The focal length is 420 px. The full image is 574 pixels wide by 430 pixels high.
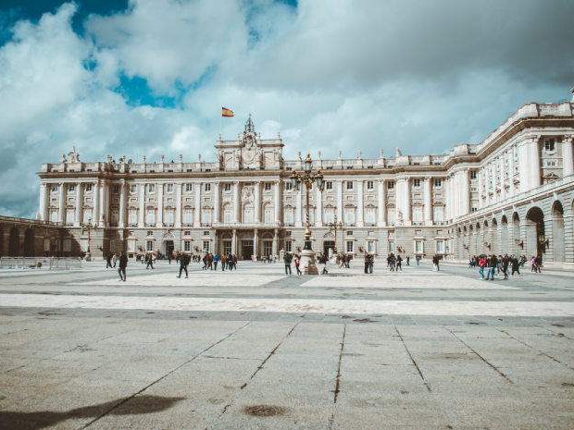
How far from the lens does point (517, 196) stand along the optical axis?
129 ft

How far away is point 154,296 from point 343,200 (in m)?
56.8

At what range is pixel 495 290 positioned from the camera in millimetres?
16912

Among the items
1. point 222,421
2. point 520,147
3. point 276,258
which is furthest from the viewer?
point 276,258

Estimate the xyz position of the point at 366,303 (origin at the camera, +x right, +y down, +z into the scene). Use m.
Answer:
(2.37, 2.66, 12.62)

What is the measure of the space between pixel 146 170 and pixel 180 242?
14.2 metres

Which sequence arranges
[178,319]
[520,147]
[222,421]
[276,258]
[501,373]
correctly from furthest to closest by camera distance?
[276,258] → [520,147] → [178,319] → [501,373] → [222,421]

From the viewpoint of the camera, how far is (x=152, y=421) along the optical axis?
12.5 ft

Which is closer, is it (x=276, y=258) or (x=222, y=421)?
(x=222, y=421)

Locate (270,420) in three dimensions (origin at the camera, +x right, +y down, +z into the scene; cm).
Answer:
(-15, 191, 390)

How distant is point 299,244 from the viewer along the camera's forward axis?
67.6 metres

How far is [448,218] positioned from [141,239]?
50.3 metres

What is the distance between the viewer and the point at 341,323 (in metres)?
9.17

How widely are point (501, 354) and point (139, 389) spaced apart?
205 inches

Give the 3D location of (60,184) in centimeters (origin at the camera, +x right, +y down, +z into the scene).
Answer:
(-3935, -530, 7193)

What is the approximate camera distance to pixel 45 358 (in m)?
5.91

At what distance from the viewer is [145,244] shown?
71052 mm

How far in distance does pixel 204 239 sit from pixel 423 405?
67.3 metres

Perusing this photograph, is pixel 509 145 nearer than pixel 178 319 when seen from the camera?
No

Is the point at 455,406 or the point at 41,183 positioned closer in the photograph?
the point at 455,406

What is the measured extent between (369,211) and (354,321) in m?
60.6

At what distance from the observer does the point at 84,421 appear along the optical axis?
379 cm

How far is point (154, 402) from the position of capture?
4.26m
